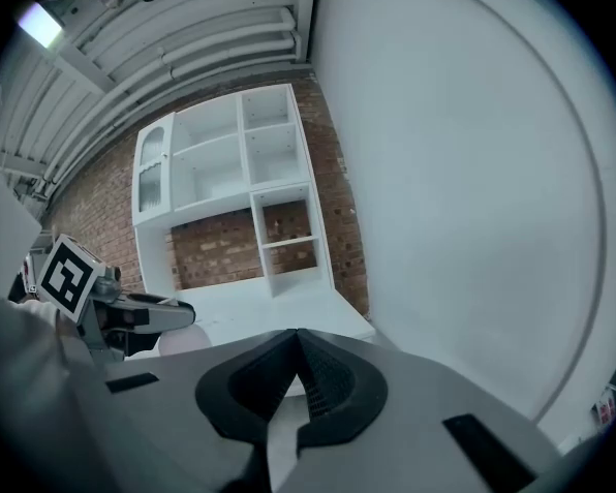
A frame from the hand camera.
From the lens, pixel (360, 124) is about 27.8 in away.
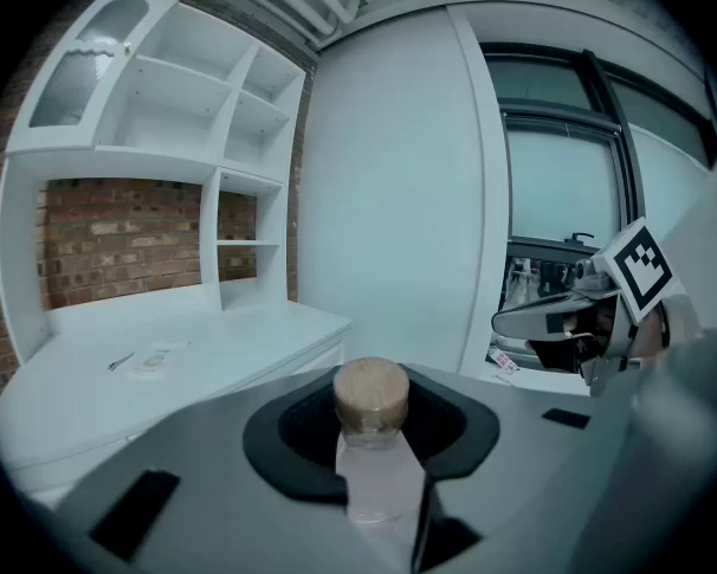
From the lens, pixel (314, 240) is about 41.6 in away.
